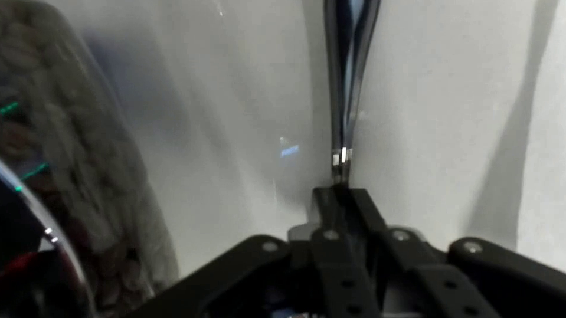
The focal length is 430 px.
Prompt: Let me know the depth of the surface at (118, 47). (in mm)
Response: 182 millimeters, roughly.

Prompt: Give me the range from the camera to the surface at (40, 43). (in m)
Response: 0.119 meters or so.

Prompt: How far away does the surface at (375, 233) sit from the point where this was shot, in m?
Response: The depth is 0.132 meters.

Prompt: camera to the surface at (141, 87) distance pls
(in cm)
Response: Estimated at 18.6 centimeters.

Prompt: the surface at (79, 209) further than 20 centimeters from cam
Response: no

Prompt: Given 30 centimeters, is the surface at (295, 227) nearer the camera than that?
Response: yes

